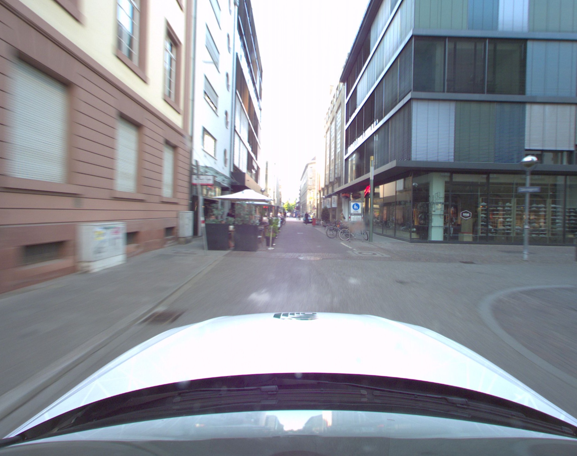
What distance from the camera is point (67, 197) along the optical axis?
5.65 metres

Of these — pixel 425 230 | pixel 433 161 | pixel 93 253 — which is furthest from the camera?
pixel 425 230

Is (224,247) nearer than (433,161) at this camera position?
Yes

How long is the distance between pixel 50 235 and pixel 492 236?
66.4 feet

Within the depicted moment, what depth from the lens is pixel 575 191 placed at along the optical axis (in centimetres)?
1442

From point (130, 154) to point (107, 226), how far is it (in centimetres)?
291

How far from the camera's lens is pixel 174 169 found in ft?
36.6

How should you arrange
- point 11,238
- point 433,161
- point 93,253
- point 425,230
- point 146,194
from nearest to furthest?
point 11,238
point 93,253
point 146,194
point 433,161
point 425,230

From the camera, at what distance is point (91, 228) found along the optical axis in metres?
6.02

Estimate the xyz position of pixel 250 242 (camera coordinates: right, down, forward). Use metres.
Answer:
(-1.44, 0.54, 10.12)

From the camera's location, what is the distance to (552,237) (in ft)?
45.6

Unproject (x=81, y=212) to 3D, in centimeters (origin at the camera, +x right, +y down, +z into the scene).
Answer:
(-472, -37, 607)

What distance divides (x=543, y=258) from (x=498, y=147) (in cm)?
634

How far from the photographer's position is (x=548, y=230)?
13.9 meters

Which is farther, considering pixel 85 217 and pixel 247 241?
pixel 247 241

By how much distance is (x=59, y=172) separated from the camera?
5694 mm

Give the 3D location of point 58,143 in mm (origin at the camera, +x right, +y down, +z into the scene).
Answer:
(-4943, -1806, 5642)

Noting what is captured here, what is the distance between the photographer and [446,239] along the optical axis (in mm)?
13836

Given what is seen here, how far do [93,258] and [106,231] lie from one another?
712mm

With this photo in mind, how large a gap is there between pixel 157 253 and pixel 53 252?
327 centimetres

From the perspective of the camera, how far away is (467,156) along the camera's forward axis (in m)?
13.4

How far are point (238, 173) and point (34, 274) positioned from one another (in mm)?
20986

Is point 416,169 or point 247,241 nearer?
point 247,241
